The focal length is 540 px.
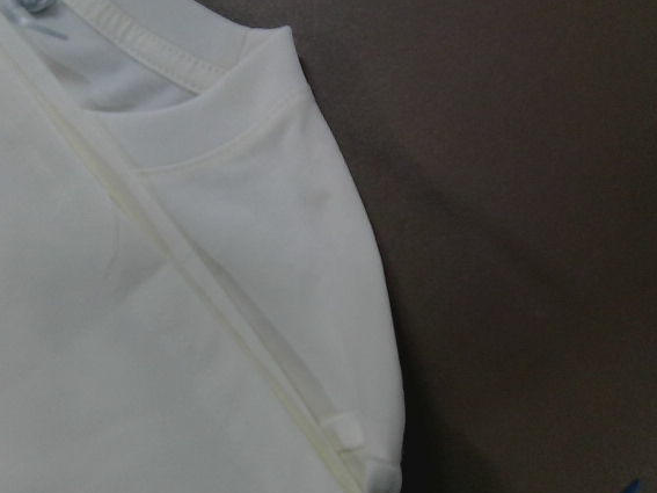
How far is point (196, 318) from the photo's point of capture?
18.1 centimetres

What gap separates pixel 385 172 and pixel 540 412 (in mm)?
91

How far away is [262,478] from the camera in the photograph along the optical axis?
0.561 feet

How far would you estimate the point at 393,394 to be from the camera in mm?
163

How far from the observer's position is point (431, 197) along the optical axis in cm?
17.7

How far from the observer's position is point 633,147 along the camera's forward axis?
173 mm

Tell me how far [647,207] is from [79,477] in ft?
0.677

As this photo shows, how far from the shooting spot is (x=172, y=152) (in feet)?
0.615

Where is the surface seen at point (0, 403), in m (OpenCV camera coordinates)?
(-0.114, 0.054, 0.185)

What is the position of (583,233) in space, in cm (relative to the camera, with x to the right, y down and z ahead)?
(8.1, -0.4, 17.2)

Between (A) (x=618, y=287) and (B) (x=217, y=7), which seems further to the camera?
(B) (x=217, y=7)

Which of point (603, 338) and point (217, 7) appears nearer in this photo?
point (603, 338)

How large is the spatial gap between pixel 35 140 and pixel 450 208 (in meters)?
0.149

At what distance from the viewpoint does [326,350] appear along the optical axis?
172mm

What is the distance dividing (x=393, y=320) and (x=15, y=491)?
0.462 ft

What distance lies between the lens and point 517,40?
18.0 centimetres

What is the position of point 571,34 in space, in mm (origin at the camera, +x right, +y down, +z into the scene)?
(81, -71, 178)

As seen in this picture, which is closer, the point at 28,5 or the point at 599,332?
the point at 599,332

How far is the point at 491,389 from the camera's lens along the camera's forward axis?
0.170m

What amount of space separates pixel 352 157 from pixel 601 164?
0.264 ft
